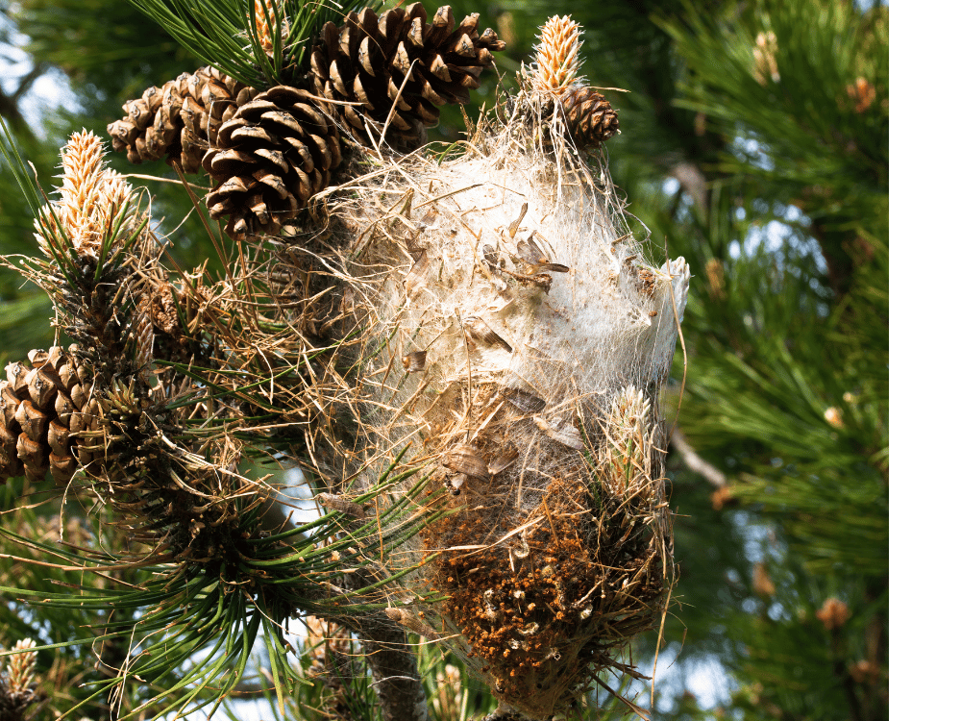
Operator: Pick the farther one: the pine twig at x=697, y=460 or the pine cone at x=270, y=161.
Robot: pine twig
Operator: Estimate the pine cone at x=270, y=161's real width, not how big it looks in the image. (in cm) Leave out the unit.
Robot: 5.2
